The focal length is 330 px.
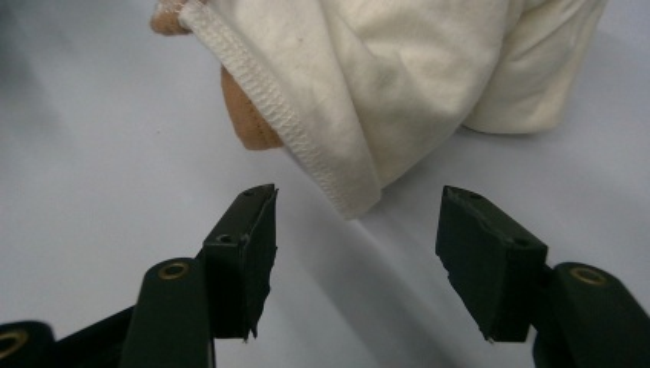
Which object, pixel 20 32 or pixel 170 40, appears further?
pixel 20 32

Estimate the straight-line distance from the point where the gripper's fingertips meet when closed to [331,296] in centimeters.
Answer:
3.6

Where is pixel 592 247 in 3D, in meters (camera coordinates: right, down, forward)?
(0.092, 0.022, 0.113)

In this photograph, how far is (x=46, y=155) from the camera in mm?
172

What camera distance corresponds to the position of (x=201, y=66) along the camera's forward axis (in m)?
0.18

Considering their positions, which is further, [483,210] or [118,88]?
[118,88]

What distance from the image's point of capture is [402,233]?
0.13 m

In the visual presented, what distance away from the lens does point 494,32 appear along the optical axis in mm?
94

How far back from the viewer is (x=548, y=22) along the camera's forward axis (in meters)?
0.10

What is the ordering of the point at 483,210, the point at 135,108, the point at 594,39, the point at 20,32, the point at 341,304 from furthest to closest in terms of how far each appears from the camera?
the point at 20,32, the point at 135,108, the point at 594,39, the point at 341,304, the point at 483,210

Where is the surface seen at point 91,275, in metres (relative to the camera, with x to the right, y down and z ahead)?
(-0.098, 0.038, 0.139)

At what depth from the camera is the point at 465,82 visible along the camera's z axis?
0.321 feet

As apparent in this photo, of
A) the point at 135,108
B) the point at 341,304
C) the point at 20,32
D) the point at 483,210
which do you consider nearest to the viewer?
the point at 483,210

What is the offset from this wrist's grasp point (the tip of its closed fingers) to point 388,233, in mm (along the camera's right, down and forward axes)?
(15, 12, 15)

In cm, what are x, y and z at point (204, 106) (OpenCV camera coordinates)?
(-6.1, -3.9, 16.8)

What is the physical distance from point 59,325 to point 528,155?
198 millimetres

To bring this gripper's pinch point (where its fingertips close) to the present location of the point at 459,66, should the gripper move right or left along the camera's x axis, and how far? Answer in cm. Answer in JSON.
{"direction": "right", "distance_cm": 3.0}

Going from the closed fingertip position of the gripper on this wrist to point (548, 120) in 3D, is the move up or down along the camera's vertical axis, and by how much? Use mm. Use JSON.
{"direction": "up", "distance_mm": 31}

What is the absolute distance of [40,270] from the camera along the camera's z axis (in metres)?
0.14

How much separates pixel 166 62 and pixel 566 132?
0.20 meters

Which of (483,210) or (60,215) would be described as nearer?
(483,210)

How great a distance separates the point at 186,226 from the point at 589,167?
162 millimetres

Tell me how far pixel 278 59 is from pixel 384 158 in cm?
3.9

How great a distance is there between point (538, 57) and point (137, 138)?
17.6 centimetres

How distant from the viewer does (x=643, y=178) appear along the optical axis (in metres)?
0.12

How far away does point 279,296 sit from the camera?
124 mm
